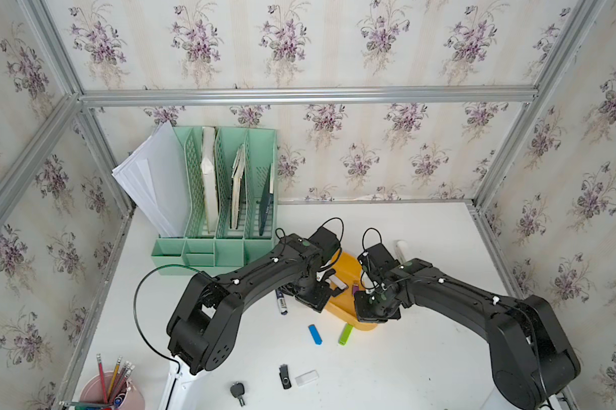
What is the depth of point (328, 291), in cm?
86.6
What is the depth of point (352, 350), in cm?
91.9
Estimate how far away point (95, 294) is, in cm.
106.3
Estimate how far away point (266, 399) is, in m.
0.837
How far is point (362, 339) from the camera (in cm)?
92.4
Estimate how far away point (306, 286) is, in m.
0.801
